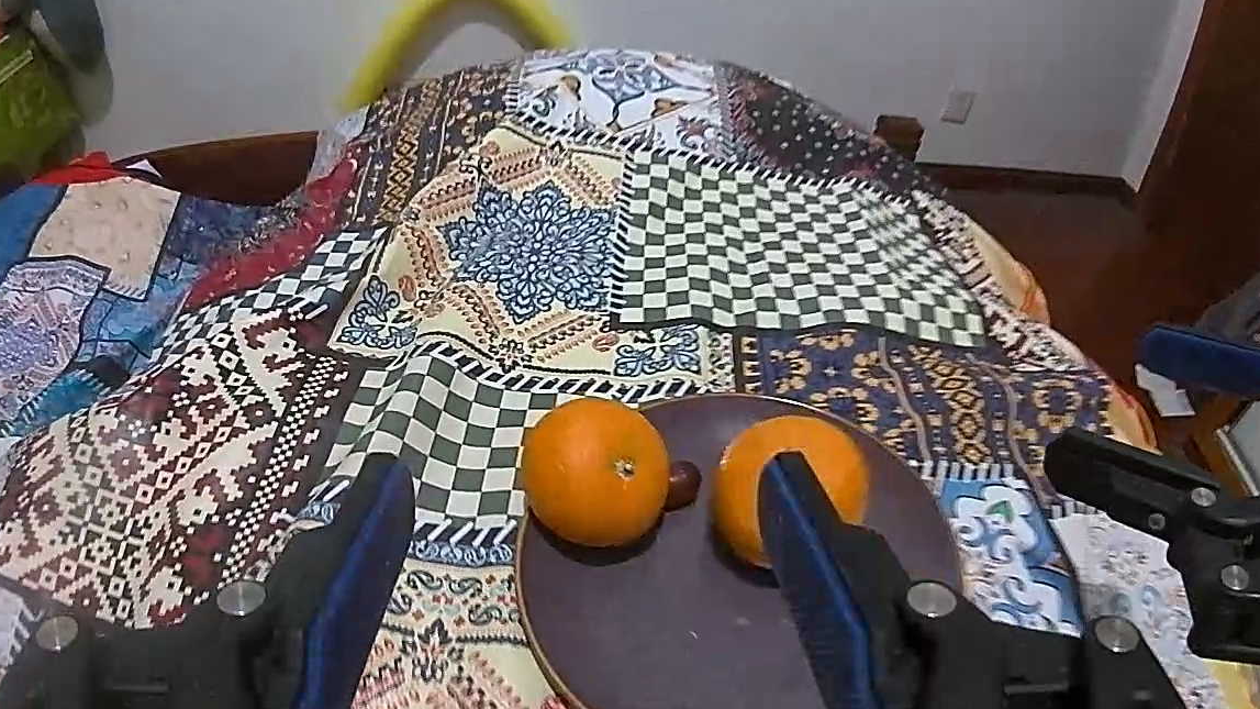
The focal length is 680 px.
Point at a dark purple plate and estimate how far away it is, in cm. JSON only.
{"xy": [670, 643], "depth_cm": 24.7}
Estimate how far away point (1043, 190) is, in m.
1.79
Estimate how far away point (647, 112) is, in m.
0.58
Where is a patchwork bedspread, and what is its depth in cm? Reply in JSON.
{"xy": [505, 242], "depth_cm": 46.9}
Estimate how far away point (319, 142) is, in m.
0.78
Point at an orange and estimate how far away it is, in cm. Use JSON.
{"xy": [590, 460], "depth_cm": 26.4}
